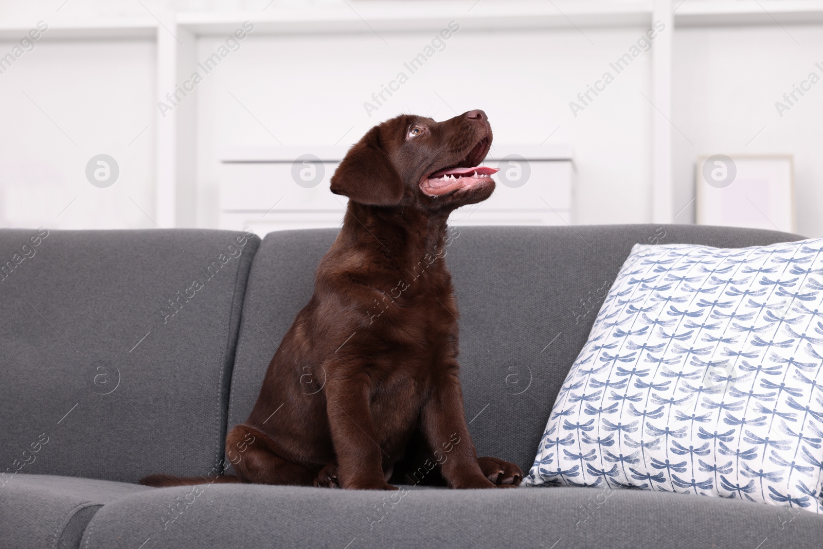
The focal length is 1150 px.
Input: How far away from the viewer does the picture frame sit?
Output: Around 8.3 feet
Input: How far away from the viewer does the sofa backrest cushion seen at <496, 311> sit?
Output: Around 5.3 feet
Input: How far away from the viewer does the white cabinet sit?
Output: Around 8.3 feet
